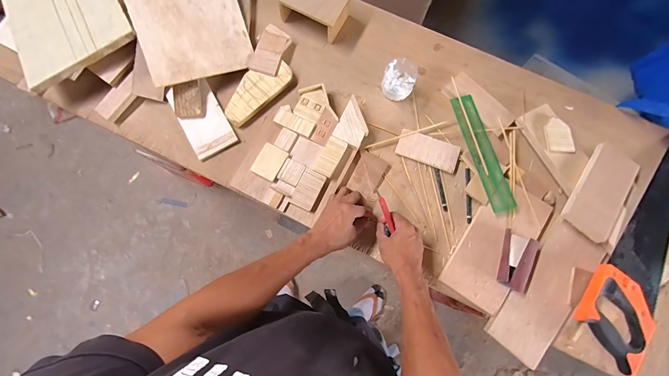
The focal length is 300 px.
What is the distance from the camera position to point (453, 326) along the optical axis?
1269 mm

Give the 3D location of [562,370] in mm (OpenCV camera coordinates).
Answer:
(964, 774, 1267)

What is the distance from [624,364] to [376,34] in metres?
0.772

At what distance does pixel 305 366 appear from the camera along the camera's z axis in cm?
31.8

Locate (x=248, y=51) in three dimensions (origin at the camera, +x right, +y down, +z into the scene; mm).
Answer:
(-185, -293, 641)

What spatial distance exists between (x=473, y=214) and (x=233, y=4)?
0.669 metres

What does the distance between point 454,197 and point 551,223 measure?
198mm

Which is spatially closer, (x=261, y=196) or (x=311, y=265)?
(x=261, y=196)

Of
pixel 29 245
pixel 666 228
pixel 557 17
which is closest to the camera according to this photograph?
pixel 666 228

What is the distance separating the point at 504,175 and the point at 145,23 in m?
0.783

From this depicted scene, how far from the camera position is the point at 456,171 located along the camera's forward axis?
2.033 ft

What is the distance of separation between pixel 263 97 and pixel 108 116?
1.047 feet

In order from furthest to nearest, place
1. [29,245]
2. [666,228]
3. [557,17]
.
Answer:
1. [29,245]
2. [557,17]
3. [666,228]

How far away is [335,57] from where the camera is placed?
2.192 ft

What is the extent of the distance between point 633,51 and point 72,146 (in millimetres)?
2069

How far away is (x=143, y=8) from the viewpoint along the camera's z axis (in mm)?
593

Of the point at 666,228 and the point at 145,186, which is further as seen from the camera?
the point at 145,186

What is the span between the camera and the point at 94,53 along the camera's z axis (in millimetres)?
578

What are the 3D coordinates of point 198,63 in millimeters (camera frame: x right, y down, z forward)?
(-278, -256, 613)

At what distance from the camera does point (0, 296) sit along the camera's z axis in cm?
122.9

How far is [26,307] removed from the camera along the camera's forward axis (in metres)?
1.227

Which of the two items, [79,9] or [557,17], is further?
[557,17]

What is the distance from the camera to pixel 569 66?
0.900 metres
